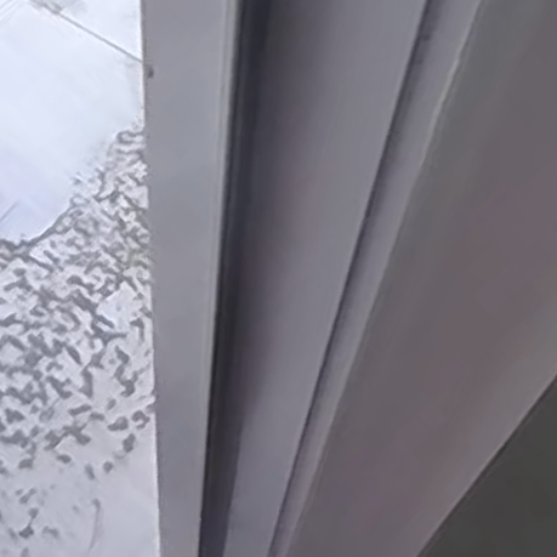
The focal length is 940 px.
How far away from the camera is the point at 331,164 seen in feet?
0.70

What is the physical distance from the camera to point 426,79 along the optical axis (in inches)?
7.22

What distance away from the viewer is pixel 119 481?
2.382 feet

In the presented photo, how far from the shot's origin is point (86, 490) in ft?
2.37

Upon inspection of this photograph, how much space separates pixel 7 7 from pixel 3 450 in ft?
1.64

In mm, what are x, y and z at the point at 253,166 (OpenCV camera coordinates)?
(-6, -26, 222)

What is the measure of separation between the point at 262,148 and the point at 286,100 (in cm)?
1.8

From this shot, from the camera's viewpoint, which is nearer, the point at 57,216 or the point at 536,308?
the point at 536,308

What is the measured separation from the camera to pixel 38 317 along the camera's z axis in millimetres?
798

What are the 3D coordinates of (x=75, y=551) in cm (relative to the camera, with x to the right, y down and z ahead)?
(-15.0, 20.2, 69.8)

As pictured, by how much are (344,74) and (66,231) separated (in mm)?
689

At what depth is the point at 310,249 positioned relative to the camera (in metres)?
0.24

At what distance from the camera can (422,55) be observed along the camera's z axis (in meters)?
0.18

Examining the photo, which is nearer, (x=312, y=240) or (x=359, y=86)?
(x=359, y=86)

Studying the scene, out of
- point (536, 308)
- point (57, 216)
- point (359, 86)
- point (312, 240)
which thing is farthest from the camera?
point (57, 216)

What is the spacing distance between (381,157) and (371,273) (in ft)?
0.15

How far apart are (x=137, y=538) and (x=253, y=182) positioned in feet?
1.73

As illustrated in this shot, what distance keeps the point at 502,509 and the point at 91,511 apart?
0.31 m

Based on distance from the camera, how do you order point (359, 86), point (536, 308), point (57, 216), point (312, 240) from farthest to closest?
1. point (57, 216)
2. point (536, 308)
3. point (312, 240)
4. point (359, 86)

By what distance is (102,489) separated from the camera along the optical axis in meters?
0.72

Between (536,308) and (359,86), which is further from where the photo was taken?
(536,308)

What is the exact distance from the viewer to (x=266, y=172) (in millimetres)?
222

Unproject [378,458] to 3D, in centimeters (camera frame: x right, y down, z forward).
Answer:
(4.1, 7.4, 39.2)
